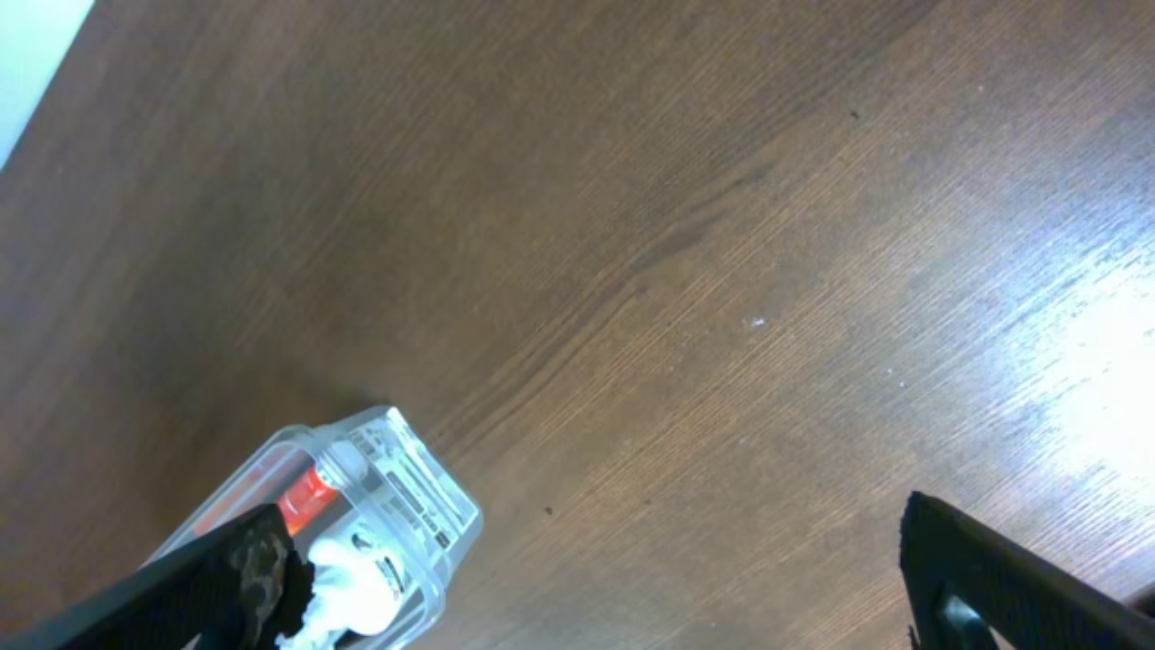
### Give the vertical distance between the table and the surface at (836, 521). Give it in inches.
Approximately 0.0 inches.

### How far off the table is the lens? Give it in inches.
Approximately 14.1 inches.

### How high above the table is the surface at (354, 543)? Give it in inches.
Approximately 4.1 inches.

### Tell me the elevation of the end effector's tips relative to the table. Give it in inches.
Approximately 10.7 inches.

